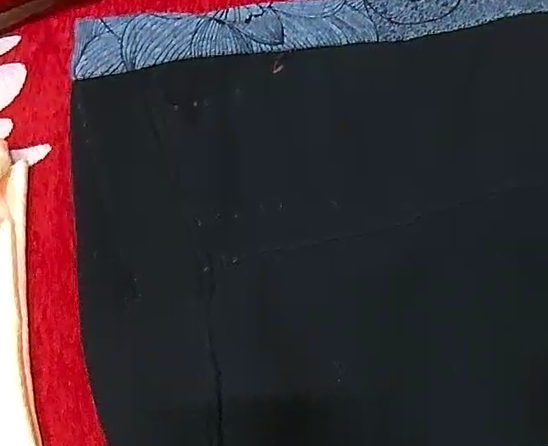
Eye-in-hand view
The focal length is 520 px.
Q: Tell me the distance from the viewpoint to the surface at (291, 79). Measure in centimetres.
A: It's roughly 32 cm from the lens.
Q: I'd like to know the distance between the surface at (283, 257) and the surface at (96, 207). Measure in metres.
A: Around 0.11 m.
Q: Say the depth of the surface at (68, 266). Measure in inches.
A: Approximately 12 in.
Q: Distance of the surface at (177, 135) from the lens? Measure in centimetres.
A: I'd estimate 31 cm.
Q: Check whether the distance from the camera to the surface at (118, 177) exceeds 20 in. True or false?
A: false
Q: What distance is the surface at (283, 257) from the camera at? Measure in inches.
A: It's roughly 11 in from the lens.
